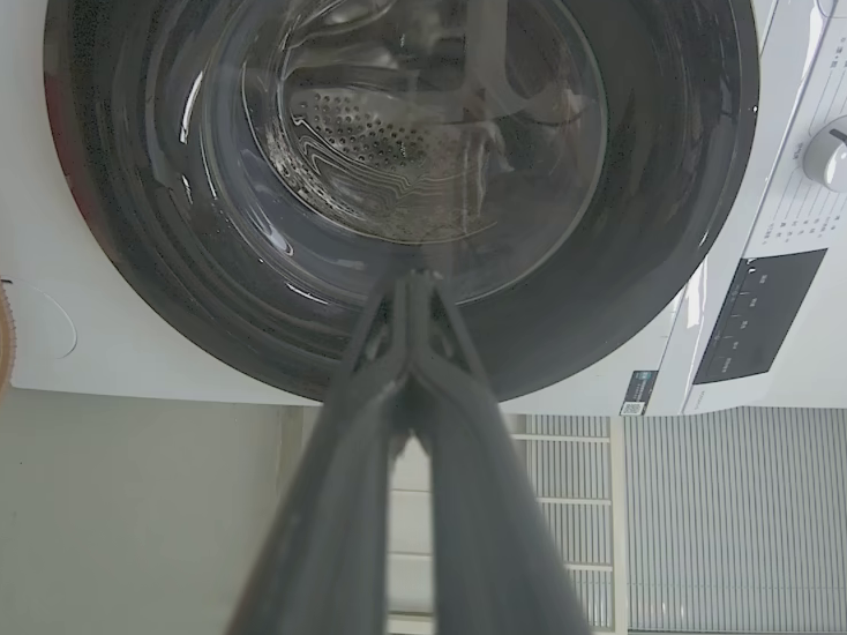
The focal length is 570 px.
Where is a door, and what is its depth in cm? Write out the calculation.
Location: (145, 86)
Endpoints: (51, 128), (752, 128)
Size in pixels = 752 - 51 = 701 px
Physical size ≈ 48.3 cm
Distance from the camera = focal length * physical size / size in pixels = 570 * 48.3 / 701 = 39.3 cm
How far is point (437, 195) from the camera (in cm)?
50.9
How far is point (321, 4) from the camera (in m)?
0.41
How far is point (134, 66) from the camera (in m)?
0.38
